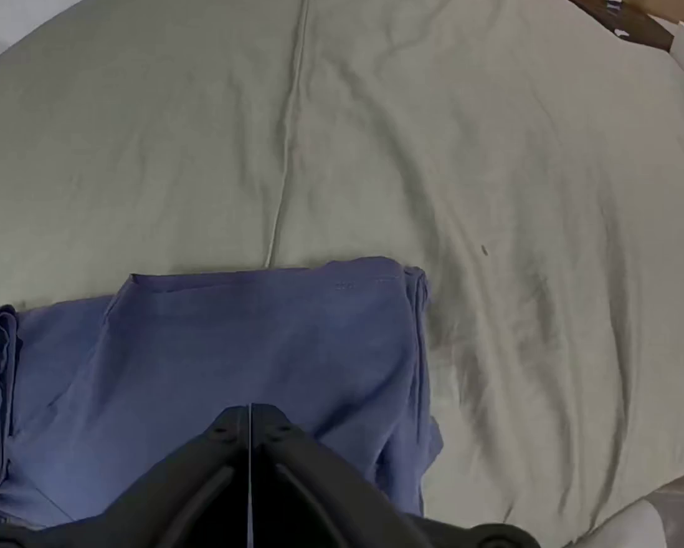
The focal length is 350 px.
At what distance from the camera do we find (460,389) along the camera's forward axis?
0.17 metres

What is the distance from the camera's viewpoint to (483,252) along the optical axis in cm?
20.6

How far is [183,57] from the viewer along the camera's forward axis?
12.80 inches

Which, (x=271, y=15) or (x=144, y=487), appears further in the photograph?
(x=271, y=15)

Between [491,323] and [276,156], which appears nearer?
[491,323]

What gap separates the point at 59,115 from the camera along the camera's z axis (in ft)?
1.02

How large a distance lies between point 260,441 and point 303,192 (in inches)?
6.85

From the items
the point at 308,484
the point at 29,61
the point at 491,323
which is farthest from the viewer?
the point at 29,61

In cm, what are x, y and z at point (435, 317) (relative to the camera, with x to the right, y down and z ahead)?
(5.1, 2.3, 19.0)

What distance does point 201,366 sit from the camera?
0.16 metres

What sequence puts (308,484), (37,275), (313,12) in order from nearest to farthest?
(308,484) < (37,275) < (313,12)

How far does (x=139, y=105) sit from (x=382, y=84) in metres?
0.24

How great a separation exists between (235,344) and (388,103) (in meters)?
0.21

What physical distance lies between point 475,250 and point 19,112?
623 millimetres

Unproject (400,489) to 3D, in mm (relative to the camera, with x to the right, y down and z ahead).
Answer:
(32, 98, 147)

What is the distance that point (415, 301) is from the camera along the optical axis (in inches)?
7.11

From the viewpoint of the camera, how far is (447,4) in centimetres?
34.3

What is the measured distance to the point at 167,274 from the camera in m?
0.21

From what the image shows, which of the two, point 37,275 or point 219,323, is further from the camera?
point 37,275

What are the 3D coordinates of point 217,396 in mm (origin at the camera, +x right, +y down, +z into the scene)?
(-57, 59, 156)

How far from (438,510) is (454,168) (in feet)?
0.67

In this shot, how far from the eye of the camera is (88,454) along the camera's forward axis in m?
0.14
